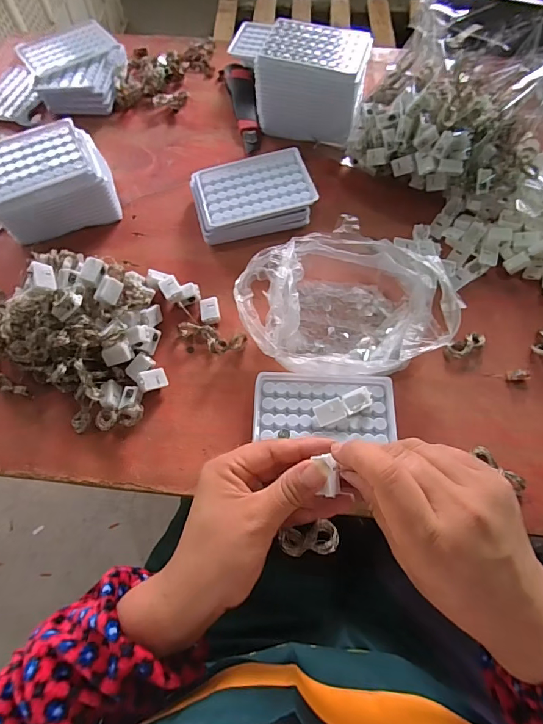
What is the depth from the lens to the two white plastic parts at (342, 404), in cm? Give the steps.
Edges: (314, 421), (371, 393)
True size across the view ≈ 5.9 cm
Size in the image = sqrt((371 - 314)^2 + (421 - 393)^2) = 64 px
Focal length ≈ 420 px
Distance from the camera = focal length * true size / size in the image = 420 * 5.9 / 64 = 38.7 cm
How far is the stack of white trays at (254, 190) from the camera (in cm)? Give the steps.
Edges: (195, 211), (314, 183)
True size across the view ≈ 14.9 cm
Size in the image = sqrt((314 - 195)^2 + (211 - 183)^2) = 122 px
Distance from the camera = focal length * true size / size in the image = 420 * 14.9 / 122 = 51.3 cm
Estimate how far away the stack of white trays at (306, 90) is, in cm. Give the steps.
Edges: (318, 24), (299, 141)
True size across the view ≈ 15.6 cm
Size in the image = sqrt((318 - 299)^2 + (141 - 24)^2) = 119 px
Distance from the camera = focal length * true size / size in the image = 420 * 15.6 / 119 = 55.1 cm
